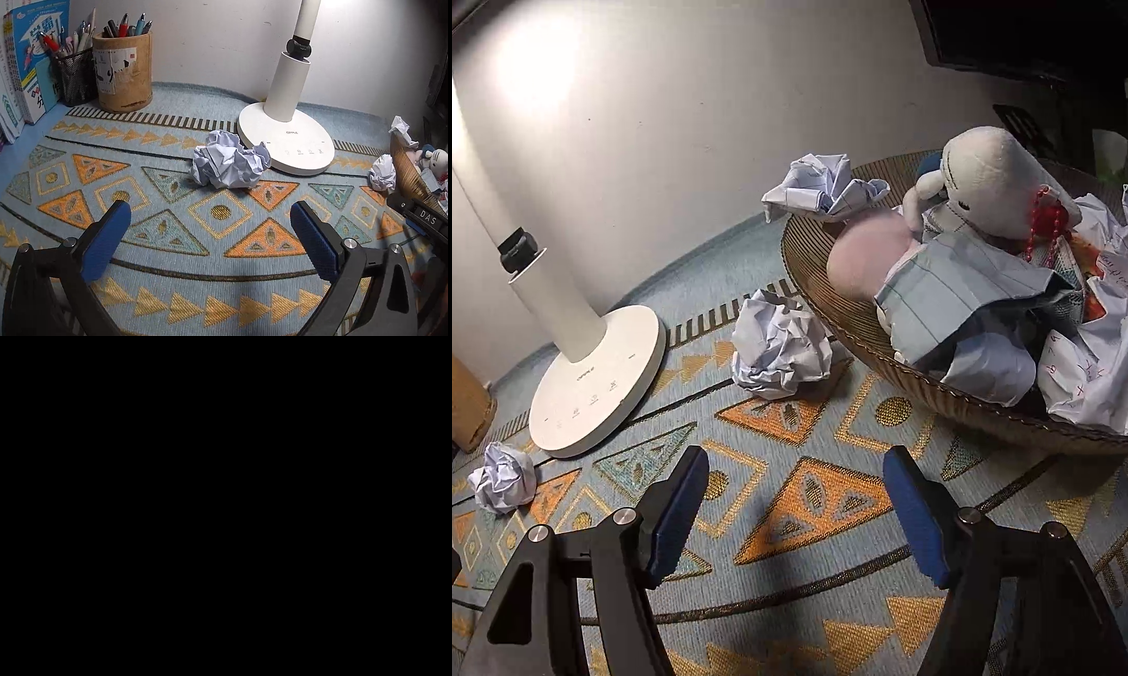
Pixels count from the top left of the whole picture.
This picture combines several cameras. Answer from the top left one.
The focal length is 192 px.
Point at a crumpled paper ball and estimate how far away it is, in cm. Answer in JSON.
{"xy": [229, 161], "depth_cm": 17.2}
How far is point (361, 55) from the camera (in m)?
0.26
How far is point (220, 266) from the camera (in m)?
0.14
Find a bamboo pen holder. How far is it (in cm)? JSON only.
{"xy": [124, 72], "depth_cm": 23.6}
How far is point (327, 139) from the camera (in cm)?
26.0
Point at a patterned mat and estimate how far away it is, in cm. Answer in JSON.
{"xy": [55, 175], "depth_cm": 17.3}
